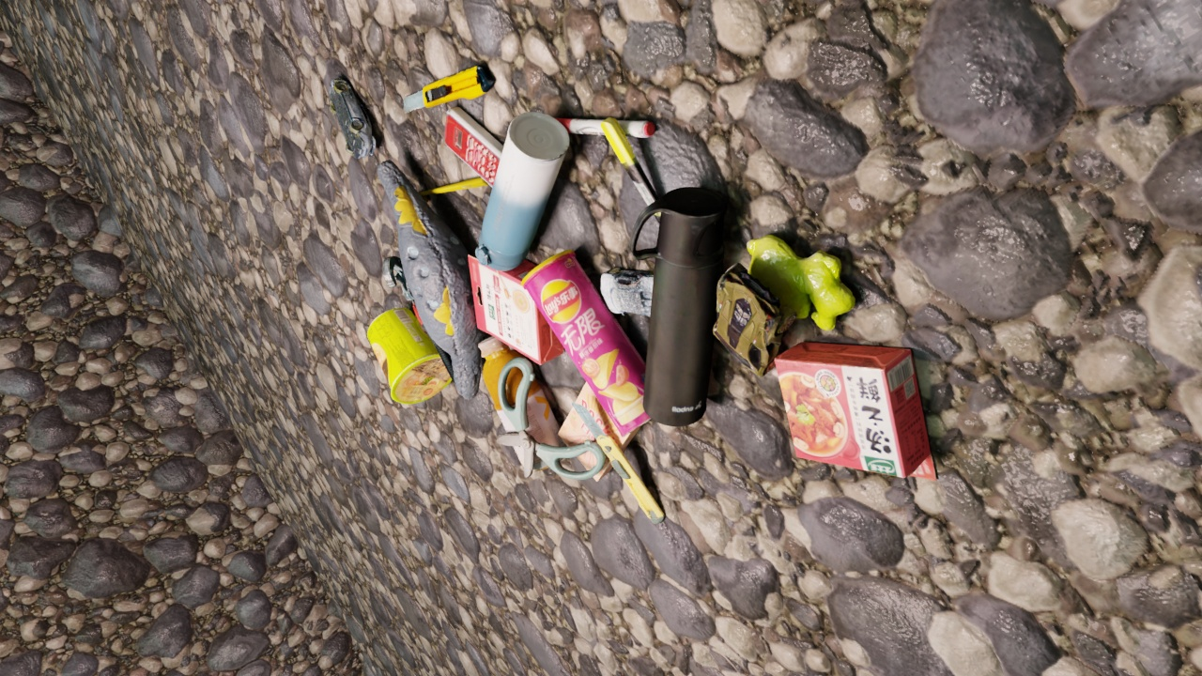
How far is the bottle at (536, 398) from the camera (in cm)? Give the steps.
Edge pixels: (478, 343), (531, 470)
True span ≈ 18.5 cm
Span in pixels = √((531 − 478)² + (470 − 343)²) = 138 px
Focal length ≈ 860 px
Depth = focal length × true span ÷ span in pixels = 860 × 18.5 ÷ 138 = 115.3 cm
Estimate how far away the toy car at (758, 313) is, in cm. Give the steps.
Edge pixels: (716, 284), (780, 349)
True span ≈ 8.2 cm
Span in pixels = √((780 − 716)² + (349 − 284)²) = 91 px
Depth = focal length × true span ÷ span in pixels = 860 × 8.2 ÷ 91 = 77.5 cm
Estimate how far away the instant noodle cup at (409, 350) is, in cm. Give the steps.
Edge pixels: (385, 311), (427, 399)
True span ≈ 15.2 cm
Span in pixels = √((427 − 385)² + (399 − 311)²) = 98 px
Depth = focal length × true span ÷ span in pixels = 860 × 15.2 ÷ 98 = 133.4 cm
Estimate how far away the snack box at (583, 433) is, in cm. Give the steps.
Edge pixels: (584, 383), (598, 480)
True span ≈ 12.3 cm
Span in pixels = √((598 − 584)² + (480 − 383)²) = 98 px
Depth = focal length × true span ÷ span in pixels = 860 × 12.3 ÷ 98 = 107.9 cm
